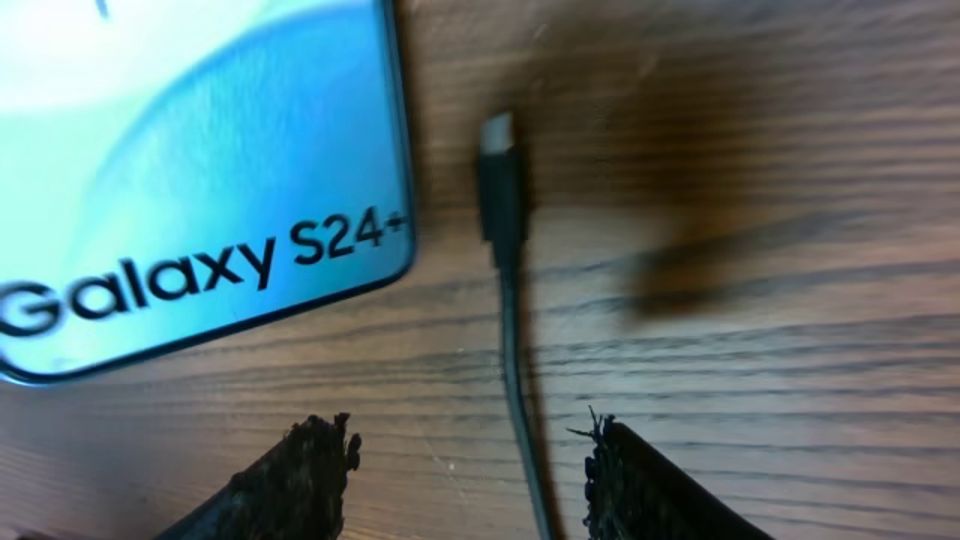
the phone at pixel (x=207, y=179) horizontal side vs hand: left
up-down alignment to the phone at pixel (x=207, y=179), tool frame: up: 5.0 centimetres
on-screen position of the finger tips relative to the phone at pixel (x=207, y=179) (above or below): below
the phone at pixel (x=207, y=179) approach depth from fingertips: 1.1 centimetres
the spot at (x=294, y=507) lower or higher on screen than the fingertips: lower
